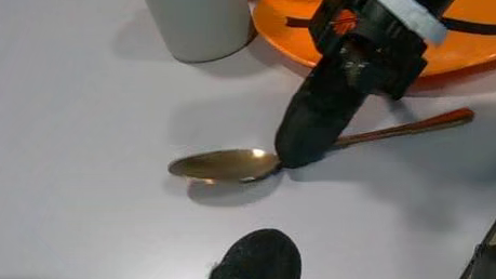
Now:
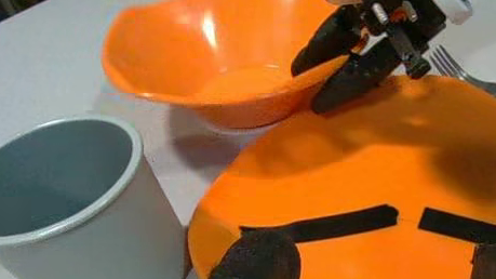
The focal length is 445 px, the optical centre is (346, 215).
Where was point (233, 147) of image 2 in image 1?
out of view
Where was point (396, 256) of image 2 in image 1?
hidden
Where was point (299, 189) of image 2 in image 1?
out of view
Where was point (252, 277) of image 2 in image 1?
on the gripper
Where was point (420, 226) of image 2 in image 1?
hidden
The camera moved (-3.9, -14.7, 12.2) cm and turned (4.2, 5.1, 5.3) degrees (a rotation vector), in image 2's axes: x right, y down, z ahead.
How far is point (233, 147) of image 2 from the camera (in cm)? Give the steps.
Match in image 1: out of view, so can't triangulate
Depth by eye ≈ 32.9 cm
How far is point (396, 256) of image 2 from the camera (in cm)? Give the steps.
Match in image 1: hidden, so can't triangulate
Depth by eye ≈ 25.3 cm
